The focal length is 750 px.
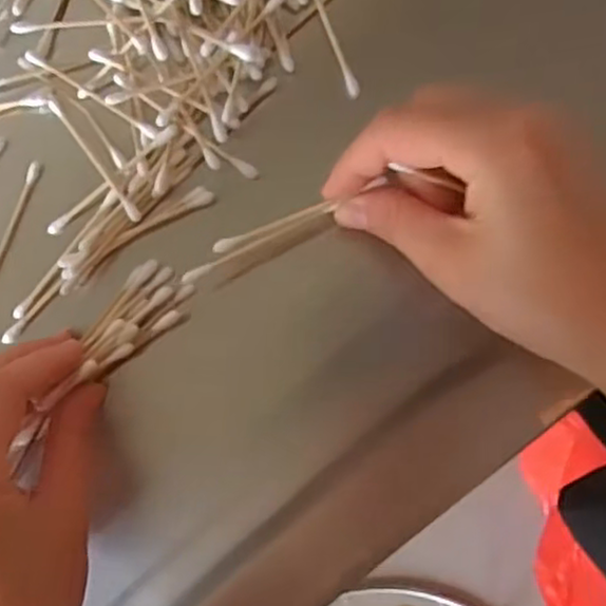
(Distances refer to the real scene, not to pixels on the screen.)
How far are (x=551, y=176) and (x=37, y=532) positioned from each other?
0.207 meters

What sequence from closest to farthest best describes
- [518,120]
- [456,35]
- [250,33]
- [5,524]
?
[518,120]
[5,524]
[250,33]
[456,35]

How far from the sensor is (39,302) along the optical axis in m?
0.318

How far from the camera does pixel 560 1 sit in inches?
17.73

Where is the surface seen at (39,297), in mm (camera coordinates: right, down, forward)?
(-114, -3, 319)

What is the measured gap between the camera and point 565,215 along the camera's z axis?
8.95 inches

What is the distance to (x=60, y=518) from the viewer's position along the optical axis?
268 mm

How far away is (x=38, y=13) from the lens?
0.339m

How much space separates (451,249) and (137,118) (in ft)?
0.494

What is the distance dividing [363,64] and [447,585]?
1.759 feet

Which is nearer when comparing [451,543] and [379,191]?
[379,191]

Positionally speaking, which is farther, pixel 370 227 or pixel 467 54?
pixel 467 54

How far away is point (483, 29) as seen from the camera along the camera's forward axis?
0.477m

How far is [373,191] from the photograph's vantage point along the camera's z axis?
11.04 inches

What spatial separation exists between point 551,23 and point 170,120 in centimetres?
27.0

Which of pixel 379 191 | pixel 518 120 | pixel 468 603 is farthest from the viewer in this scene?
pixel 468 603

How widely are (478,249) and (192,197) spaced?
13.0 centimetres

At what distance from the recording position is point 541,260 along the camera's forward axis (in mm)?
233

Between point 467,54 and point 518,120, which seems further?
point 467,54

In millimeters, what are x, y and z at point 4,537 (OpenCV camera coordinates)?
(-100, 79, 247)

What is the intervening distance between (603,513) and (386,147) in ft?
0.494

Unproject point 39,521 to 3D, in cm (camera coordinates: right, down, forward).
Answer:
(-9.3, 7.7, 25.9)

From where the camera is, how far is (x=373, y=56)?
0.505 m
